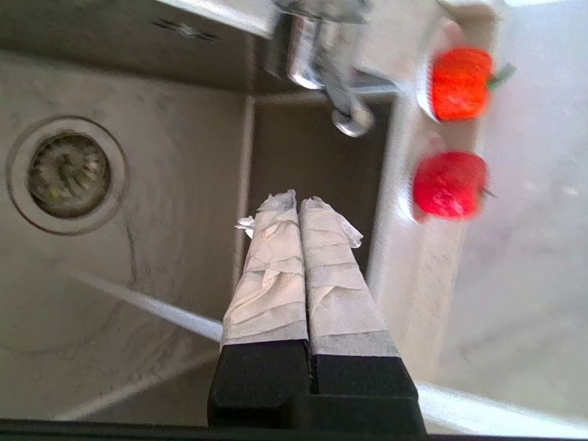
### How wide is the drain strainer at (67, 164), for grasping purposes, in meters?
0.105 m

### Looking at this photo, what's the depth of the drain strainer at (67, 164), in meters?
0.374 m

